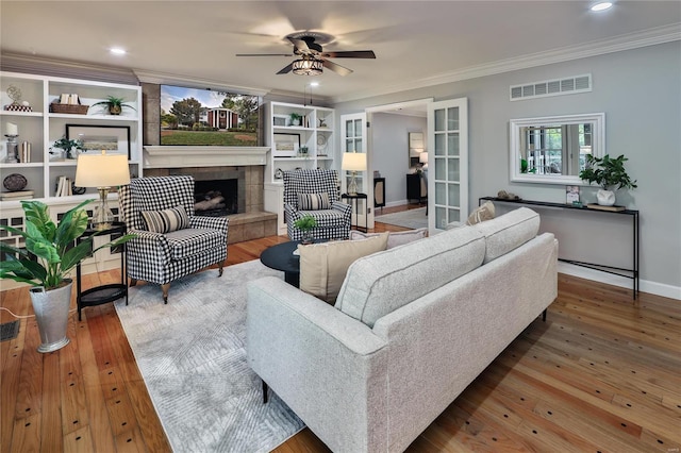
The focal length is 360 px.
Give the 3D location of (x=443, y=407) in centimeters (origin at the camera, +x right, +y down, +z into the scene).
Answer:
(47, 83, 164)

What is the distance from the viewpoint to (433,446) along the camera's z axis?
165 cm

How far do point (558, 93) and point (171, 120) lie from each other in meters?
4.95

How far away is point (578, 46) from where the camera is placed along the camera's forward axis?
12.2 feet

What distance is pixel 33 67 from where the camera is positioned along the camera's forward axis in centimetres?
413

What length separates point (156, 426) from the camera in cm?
176

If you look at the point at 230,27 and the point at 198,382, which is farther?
the point at 230,27

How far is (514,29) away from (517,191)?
191cm

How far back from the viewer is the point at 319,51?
3.32 metres

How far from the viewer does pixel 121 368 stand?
7.48ft

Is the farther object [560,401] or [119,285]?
[119,285]

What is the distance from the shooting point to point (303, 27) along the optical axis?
314cm

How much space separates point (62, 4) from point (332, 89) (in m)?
4.05

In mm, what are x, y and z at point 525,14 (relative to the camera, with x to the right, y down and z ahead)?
(1514, -1741, 2936)

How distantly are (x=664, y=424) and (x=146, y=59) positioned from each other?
17.8 feet

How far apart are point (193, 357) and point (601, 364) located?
2.67 meters

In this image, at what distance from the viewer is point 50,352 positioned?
97.2 inches

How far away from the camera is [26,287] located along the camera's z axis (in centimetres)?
378

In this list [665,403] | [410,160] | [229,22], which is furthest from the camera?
[410,160]

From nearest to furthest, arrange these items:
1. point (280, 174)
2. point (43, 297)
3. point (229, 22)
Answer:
point (43, 297), point (229, 22), point (280, 174)

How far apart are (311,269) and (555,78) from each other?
3905 mm

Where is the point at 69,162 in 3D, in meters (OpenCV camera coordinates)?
(-3.10, -0.74, 4.10)

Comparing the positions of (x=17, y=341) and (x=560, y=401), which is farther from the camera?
(x=17, y=341)
